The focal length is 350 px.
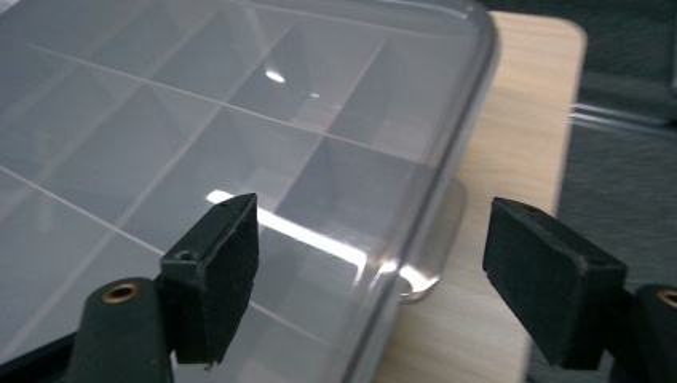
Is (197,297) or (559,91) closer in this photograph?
(197,297)

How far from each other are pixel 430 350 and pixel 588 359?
10.3 centimetres

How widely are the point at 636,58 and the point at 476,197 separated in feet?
4.373

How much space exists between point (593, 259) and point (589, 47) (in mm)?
1450

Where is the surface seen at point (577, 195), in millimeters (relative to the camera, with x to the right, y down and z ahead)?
(634, 11, 915)

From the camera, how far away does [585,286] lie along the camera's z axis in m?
0.064

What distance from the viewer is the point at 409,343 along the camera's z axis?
6.48 inches

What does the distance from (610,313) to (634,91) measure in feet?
4.356

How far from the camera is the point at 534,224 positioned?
0.261 ft

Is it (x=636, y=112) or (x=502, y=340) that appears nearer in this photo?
(x=502, y=340)

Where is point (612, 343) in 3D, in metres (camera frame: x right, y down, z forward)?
(0.052, 0.029, 0.065)

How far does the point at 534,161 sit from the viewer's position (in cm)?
20.6

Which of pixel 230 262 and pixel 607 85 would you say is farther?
pixel 607 85

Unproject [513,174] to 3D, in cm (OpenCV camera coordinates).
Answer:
(10.3, -1.0, 20.3)

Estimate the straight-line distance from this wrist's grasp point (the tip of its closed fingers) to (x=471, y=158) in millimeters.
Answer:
127

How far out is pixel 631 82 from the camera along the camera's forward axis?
1.059 metres

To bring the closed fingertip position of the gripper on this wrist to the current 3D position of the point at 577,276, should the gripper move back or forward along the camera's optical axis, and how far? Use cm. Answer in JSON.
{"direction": "back", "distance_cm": 4.7}

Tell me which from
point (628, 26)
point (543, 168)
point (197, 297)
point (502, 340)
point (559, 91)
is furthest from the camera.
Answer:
point (628, 26)

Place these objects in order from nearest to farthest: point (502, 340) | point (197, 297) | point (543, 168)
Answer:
point (197, 297), point (502, 340), point (543, 168)

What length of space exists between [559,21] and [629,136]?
3.158 ft

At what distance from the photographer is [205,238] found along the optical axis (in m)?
0.072

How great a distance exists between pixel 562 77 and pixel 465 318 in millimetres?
182

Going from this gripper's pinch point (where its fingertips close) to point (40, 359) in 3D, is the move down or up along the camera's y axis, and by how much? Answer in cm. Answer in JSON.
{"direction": "down", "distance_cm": 2.1}

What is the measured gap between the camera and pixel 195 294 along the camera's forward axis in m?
0.065

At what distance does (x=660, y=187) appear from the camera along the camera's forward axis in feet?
2.897

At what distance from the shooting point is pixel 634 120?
0.996 m

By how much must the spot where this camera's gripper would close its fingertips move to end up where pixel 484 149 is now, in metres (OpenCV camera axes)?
(0.082, -0.033, 0.103)
